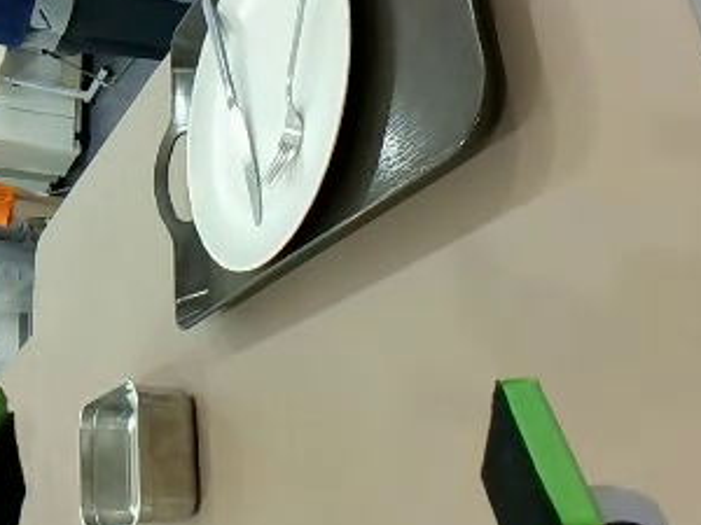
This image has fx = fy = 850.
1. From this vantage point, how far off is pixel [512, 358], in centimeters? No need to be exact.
39cm or so.
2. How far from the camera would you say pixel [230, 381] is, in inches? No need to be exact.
Looks like 25in.
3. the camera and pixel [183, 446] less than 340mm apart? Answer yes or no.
no
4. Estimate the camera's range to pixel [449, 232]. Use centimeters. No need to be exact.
Its depth is about 44cm.
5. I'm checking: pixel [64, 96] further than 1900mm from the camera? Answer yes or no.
yes
